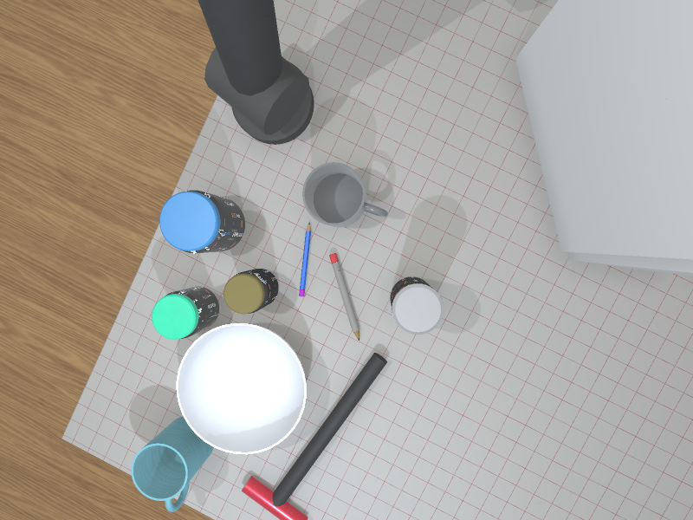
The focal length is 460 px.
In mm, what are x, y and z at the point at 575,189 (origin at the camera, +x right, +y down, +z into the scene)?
(295, -91, 589)

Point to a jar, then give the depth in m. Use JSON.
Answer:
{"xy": [201, 222], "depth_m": 0.602}

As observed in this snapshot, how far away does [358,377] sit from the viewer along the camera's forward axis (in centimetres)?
69.8

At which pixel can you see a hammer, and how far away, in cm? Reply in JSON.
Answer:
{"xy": [314, 448], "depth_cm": 70.1}

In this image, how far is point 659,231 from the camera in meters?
0.435

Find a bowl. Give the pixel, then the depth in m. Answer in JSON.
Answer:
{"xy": [242, 388], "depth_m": 0.728}

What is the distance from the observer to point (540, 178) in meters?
0.685

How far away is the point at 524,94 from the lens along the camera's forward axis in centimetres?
67.8

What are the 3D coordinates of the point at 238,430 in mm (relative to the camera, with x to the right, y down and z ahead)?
(-166, 262, 704)

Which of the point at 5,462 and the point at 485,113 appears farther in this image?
the point at 5,462

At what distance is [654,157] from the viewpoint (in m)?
0.415

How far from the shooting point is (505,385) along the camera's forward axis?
0.701 meters

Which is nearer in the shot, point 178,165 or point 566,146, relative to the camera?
point 566,146

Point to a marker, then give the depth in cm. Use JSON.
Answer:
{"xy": [345, 295], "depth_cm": 70.2}

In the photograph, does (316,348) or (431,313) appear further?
(316,348)

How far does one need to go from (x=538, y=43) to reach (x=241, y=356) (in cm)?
61.5

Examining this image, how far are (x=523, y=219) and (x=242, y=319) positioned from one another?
18.11 inches

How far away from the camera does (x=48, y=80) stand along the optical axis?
1.384 metres

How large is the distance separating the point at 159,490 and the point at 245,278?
33.6 cm

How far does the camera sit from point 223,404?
721 mm

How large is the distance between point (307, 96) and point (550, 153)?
14.02 inches
